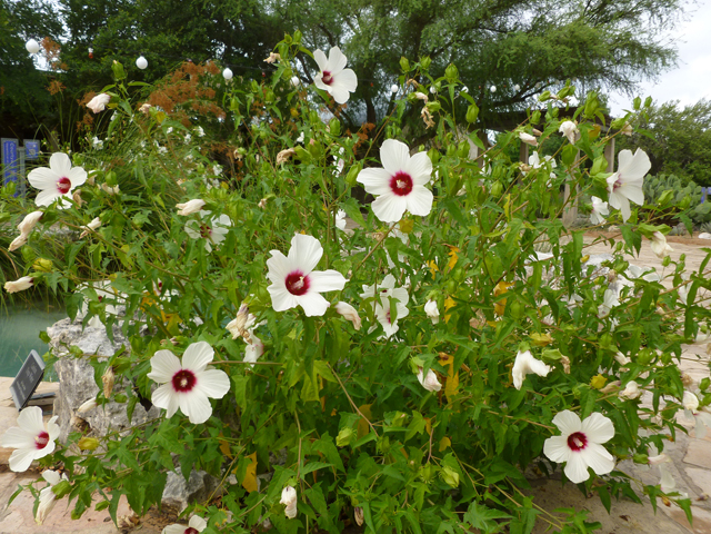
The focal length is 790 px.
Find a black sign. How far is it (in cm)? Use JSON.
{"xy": [27, 379], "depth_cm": 182.6}
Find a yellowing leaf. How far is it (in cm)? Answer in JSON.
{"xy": [450, 376], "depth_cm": 125.0}
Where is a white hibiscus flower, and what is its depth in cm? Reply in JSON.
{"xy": [188, 382], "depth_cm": 110.2}
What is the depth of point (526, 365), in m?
1.090
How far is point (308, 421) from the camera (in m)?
1.218
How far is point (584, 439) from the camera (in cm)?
115.8
